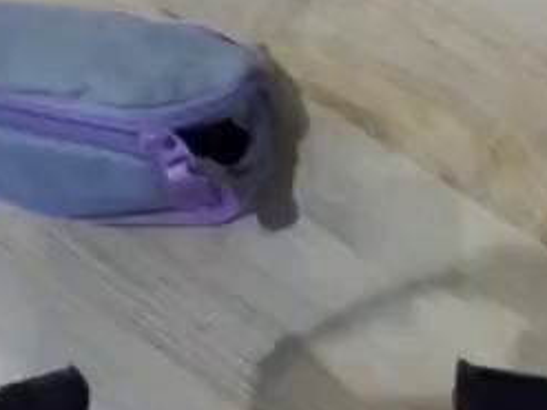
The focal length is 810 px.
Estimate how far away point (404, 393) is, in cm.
36.3
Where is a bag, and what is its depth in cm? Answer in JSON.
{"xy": [87, 114], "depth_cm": 28.5}
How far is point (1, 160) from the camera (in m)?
0.310
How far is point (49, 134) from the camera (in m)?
0.291
